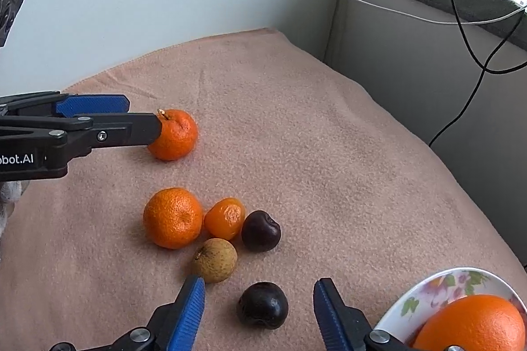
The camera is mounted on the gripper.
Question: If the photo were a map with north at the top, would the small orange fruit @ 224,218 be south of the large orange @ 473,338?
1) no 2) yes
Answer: 1

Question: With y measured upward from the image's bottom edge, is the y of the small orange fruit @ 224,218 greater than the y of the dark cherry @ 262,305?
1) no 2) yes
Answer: 2

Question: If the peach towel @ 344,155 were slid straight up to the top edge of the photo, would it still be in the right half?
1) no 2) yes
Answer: 2

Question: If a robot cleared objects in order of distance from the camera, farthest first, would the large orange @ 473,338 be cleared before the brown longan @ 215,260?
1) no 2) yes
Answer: 1

